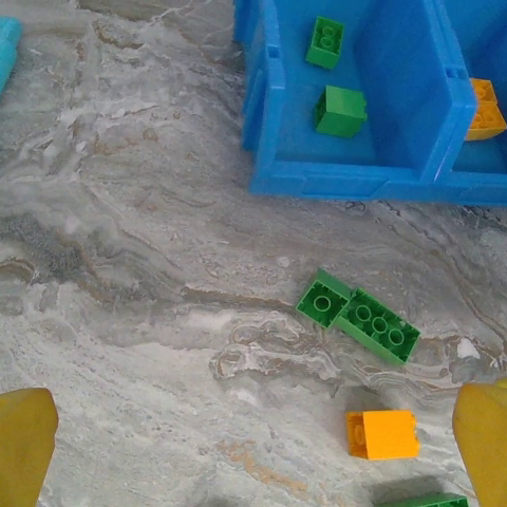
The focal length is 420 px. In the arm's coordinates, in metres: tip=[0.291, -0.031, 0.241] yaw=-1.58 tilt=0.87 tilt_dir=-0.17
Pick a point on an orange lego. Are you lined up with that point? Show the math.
Orange lego: at (379, 433)
Where the gripper would land if lowered straight down: (191, 426)
Error right in the picture ≈ 0.130 m
Error up in the picture ≈ -0.004 m
Picture right, in the arm's axes = (cos(yaw), sin(yaw)) = (cos(-1.58), sin(-1.58)) = (-0.009, -1.000)
Picture up, in the arm's axes = (-sin(yaw), cos(yaw)) = (1.000, -0.009)
Move = error right × picture right + error up × picture up = 0.130 × (-0.009, -1.000) + (-0.004) × (1.000, -0.009) = (-0.005, -0.130) m
Target = tip + move = (0.291, -0.031) + (-0.005, -0.130) = (0.286, -0.161) m
Distance to move = √((-0.005)² + (-0.130)²) = 0.130 m
Lined up (within 0.02 m)? 0.130 ≥ 0.02, so no
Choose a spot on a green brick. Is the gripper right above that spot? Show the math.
Green brick: at (364, 319)
Where the gripper would land if lowered straight down: (191, 426)
Error right in the picture ≈ 0.132 m
Error up in the picture ≈ 0.081 m
Picture right, in the arm's axes = (cos(yaw), sin(yaw)) = (cos(-1.58), sin(-1.58)) = (-0.009, -1.000)
Picture up, in the arm's axes = (-sin(yaw), cos(yaw)) = (1.000, -0.009)
Move = error right × picture right + error up × picture up = 0.132 × (-0.009, -1.000) + 0.081 × (1.000, -0.009) = (0.080, -0.133) m
Target = tip + move = (0.291, -0.031) + (0.080, -0.133) = (0.371, -0.164) m
Distance to move = √(0.080² + (-0.133)²) = 0.155 m
Lined up (within 0.02 m)? 0.155 ≥ 0.02, so no
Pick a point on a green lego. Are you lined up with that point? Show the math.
Green lego: at (341, 115)
Where the gripper would land if lowered straight down: (191, 426)
Error right in the picture ≈ 0.121 m
Error up in the picture ≈ 0.270 m
Picture right, in the arm's axes = (cos(yaw), sin(yaw)) = (cos(-1.58), sin(-1.58)) = (-0.009, -1.000)
Picture up, in the arm's axes = (-sin(yaw), cos(yaw)) = (1.000, -0.009)
Move = error right × picture right + error up × picture up = 0.121 × (-0.009, -1.000) + 0.270 × (1.000, -0.009) = (0.269, -0.123) m
Target = tip + move = (0.291, -0.031) + (0.269, -0.123) = (0.560, -0.154) m
Distance to move = √(0.269² + (-0.123)²) = 0.296 m
Lined up (within 0.02 m)? 0.296 ≥ 0.02, so no
